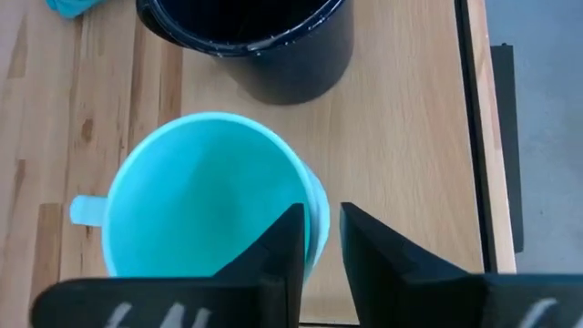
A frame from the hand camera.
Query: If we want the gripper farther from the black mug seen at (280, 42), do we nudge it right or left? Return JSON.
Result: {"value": "right"}
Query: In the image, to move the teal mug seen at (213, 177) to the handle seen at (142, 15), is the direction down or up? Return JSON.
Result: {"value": "up"}
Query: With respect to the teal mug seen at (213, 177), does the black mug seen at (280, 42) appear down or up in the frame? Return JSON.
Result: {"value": "up"}
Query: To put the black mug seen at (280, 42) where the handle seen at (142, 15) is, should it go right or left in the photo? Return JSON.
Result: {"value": "left"}
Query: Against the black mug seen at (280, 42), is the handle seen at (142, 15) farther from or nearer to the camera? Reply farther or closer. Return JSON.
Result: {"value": "farther"}
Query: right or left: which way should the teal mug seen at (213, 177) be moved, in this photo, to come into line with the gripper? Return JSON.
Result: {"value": "right"}
